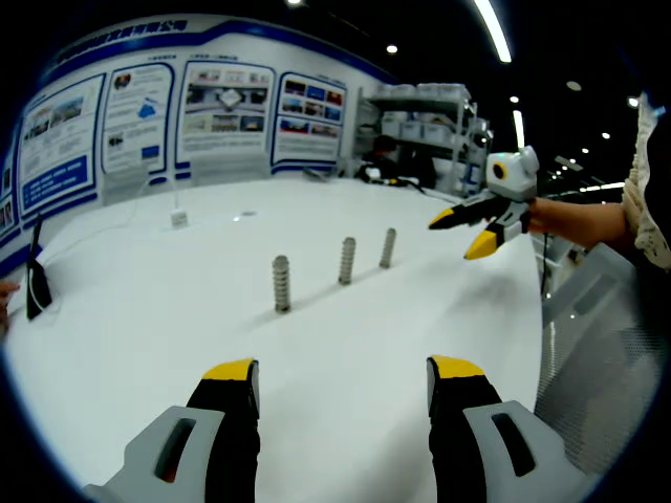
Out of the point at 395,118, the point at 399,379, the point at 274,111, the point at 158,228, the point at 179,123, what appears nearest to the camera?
the point at 399,379

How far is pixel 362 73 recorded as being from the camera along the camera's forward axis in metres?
2.30

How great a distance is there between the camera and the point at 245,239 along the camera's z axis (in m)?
0.36

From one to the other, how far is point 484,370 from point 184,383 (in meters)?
0.25

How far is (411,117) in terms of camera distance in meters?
3.29

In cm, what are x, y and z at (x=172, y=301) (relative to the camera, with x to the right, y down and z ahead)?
(-18.2, 4.9, 19.1)

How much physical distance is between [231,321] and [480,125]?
384.5cm

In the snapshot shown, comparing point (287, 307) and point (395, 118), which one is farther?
point (395, 118)

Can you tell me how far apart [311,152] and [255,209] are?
2169 millimetres

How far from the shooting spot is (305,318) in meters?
0.21

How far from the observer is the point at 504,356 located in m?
0.16

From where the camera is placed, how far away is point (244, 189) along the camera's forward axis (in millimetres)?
806

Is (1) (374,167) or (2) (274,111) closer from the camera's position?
(1) (374,167)

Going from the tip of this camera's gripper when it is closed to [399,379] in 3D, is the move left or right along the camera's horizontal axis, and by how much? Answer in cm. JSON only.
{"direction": "right", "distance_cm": 4.5}

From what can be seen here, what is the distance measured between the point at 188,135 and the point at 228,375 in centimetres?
216.8

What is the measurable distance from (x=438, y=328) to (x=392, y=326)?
0.170ft

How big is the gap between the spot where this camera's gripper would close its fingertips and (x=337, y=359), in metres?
0.06

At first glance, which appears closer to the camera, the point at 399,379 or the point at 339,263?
the point at 399,379

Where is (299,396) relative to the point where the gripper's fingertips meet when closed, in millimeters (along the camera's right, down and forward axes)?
(-30, 38, 15)

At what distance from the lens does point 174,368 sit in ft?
0.41

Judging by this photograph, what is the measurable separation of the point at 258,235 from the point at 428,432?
377 millimetres

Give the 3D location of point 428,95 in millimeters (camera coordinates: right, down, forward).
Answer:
(1035, -1851, 1909)

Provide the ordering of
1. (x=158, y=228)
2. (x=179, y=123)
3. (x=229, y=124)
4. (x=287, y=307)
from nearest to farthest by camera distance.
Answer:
(x=287, y=307), (x=158, y=228), (x=179, y=123), (x=229, y=124)

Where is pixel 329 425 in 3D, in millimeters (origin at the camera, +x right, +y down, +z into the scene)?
(-5, 108, 112)

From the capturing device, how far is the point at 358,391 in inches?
5.50

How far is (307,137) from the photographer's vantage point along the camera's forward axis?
7.494 feet

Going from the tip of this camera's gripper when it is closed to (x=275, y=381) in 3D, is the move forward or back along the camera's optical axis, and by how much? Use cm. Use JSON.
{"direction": "forward", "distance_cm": 2.3}
